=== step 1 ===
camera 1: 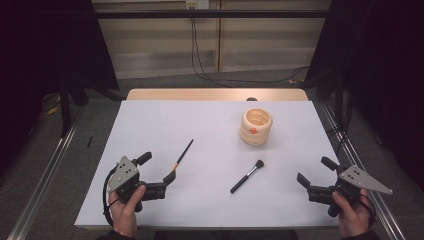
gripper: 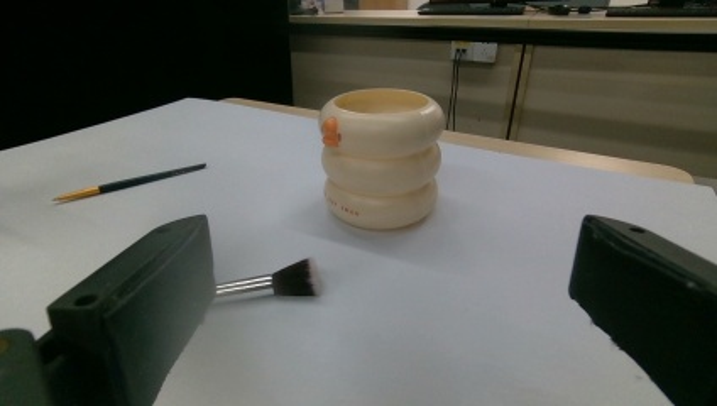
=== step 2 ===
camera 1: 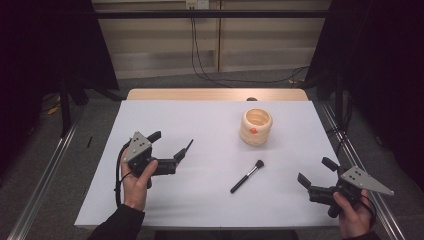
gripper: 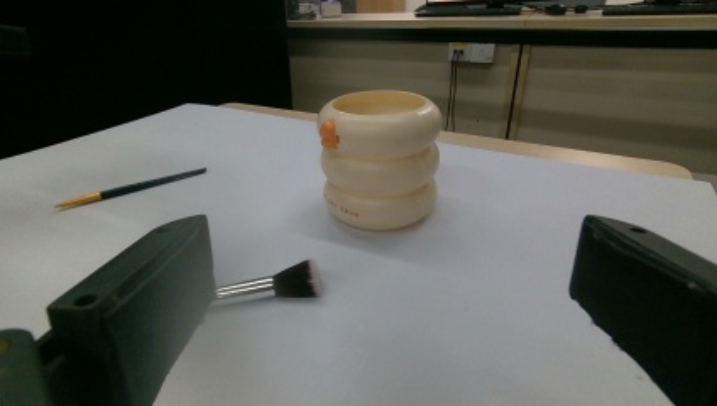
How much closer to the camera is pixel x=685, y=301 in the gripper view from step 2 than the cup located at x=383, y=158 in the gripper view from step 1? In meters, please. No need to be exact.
0.21 metres
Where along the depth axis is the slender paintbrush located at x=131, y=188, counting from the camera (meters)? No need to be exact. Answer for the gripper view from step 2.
0.39 metres
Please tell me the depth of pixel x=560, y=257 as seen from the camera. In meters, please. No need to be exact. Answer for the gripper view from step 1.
0.27 metres
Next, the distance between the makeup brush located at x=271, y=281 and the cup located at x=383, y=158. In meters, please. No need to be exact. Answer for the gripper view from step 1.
0.12 metres
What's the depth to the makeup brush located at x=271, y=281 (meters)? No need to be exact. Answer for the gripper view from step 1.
0.24 metres
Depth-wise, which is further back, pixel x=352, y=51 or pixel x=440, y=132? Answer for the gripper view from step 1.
pixel x=352, y=51
